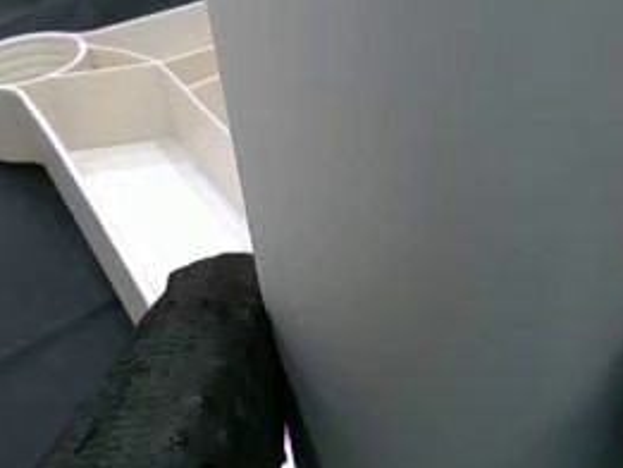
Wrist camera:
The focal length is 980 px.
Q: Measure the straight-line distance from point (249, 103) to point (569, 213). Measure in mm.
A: 26mm.
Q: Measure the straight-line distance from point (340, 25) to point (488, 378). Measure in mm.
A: 30mm.
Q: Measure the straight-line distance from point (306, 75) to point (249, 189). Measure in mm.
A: 15mm.
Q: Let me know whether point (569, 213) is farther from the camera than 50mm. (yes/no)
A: Yes.
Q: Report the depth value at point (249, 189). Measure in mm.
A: 81mm.
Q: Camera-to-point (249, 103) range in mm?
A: 75mm.
